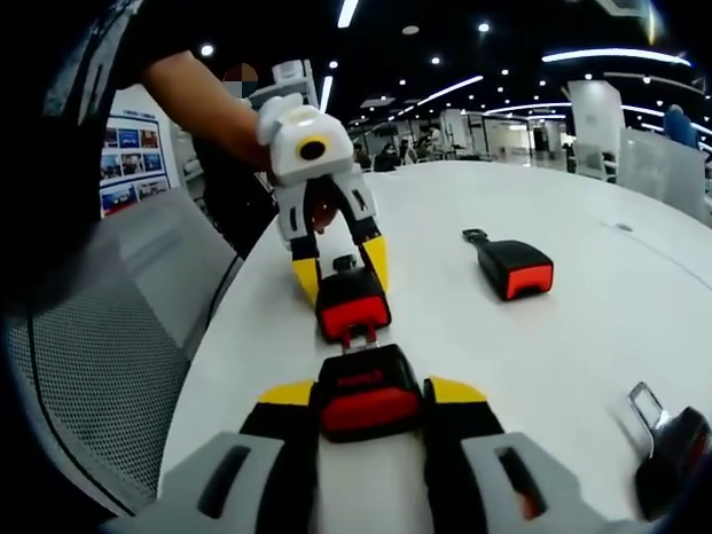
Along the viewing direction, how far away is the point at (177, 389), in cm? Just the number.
16.3

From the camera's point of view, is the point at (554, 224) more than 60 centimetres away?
no

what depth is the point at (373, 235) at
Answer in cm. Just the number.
21.4

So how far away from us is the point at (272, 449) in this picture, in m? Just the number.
0.051

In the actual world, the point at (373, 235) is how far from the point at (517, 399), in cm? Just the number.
17.1

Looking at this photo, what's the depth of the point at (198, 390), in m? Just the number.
0.145

